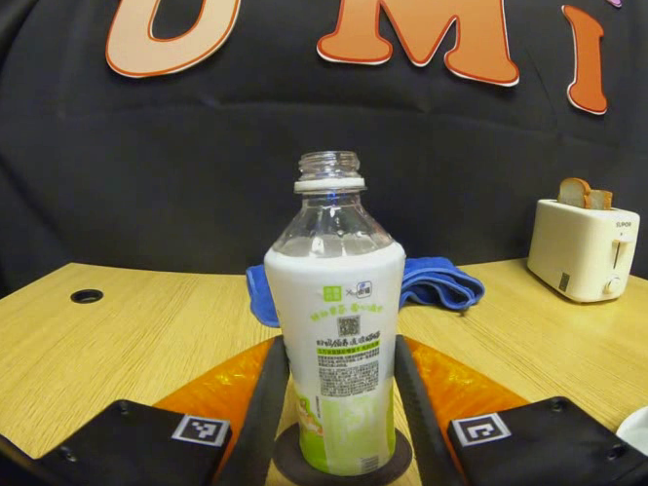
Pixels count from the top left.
The actual distance between the surface at (308, 136) and the surface at (285, 279) is close to 34 cm.
The z-distance from the camera to the surface at (499, 141) is 41 cm.
In this image, the depth of the surface at (95, 285) is roughly 39 cm.
Relative to the camera, the surface at (308, 136) sits at a depth of 39 cm.
Between the surface at (285, 279) and the surface at (473, 182), the one more in the foreground is the surface at (285, 279).
Out of the surface at (497, 374) and the surface at (391, 289), closest to the camera is the surface at (391, 289).
The surface at (499, 141) and the surface at (95, 285) are 70 cm apart.
The actual distance between the surface at (497, 374) and the surface at (473, 182) is close to 33 cm.
